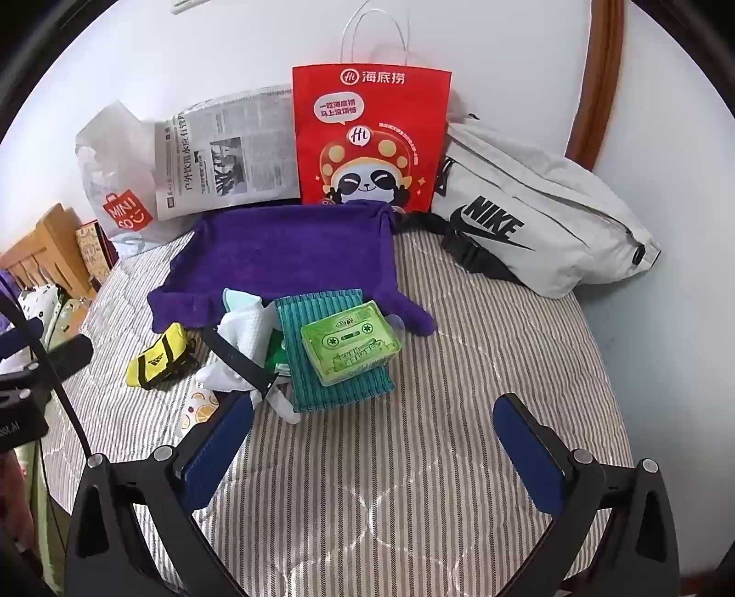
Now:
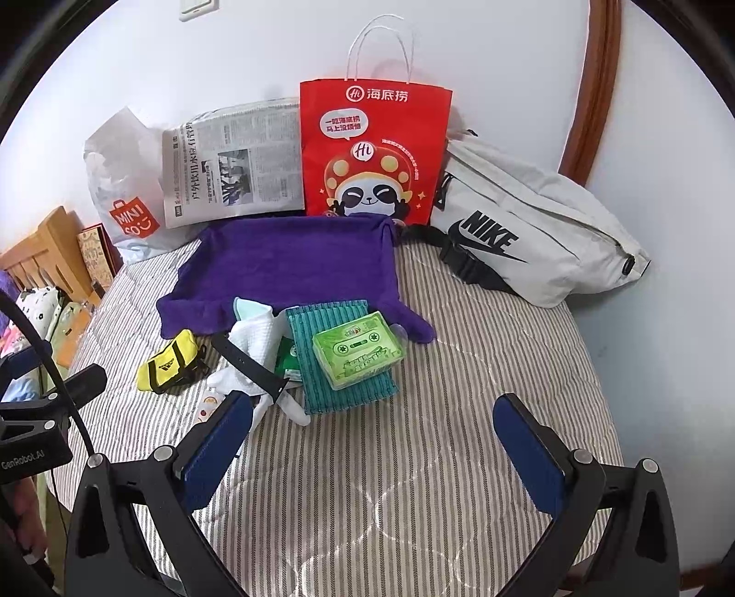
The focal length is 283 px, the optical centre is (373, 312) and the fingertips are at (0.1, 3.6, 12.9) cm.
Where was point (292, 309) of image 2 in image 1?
[282, 300]
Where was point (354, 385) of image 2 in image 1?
[346, 380]
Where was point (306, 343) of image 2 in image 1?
[295, 335]
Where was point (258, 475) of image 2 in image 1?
[246, 476]
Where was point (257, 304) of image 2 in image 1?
[246, 295]
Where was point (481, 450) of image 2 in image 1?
[484, 451]
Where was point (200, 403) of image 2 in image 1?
[188, 399]
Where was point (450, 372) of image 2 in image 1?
[452, 367]
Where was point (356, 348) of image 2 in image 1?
[347, 340]
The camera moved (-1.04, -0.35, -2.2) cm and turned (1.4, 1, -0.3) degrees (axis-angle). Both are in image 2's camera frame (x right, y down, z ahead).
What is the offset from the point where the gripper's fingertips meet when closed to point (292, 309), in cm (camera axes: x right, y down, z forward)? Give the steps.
Match in image 1: (282, 300)
Lens distortion: too large to triangulate
Depth ≈ 30.4 cm
Right of the camera ≈ -8.9 cm
Down from the camera ≈ -0.3 cm
From the fingertips = (right, down, depth) - fingertips = (-8.9, -0.3, 30.4) - (0.1, 3.6, 12.9) = (-9.0, -3.9, 17.5) cm
If I closed now, would that point be between the fingertips? no
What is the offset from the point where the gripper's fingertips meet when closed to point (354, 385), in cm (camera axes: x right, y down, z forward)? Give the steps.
Match in image 1: (346, 380)
Lens distortion: small
With the camera's turn undone = (346, 380) rotated by (-1.4, -1, 0.3) degrees = (340, 387)
Shift in x = 340 - 354 = -14 px
Pixels from centre = 340 - 373 = -33 px
Depth = (focal length · move right - pixels from centre · move ahead) / shift = (283 · (-1.04) - (-33) · (-2.2)) / (-14) = (-294.32 - 72.6) / (-14) = -366.92 / (-14) = 26.2 cm
Right of the camera = (x - centre x) · depth / focal length = (354 - 373) · 26.2 / 283 = -1.8 cm
Down from the camera = (y - centre y) · depth / focal length = (385 - 312) · 26.2 / 283 = 6.8 cm
From the fingertips = (right, down, depth) - fingertips = (-1.8, 6.8, 26.2) - (0.1, 3.6, 12.9) = (-1.9, 3.2, 13.3) cm
If I closed now, would that point be between the fingertips? no
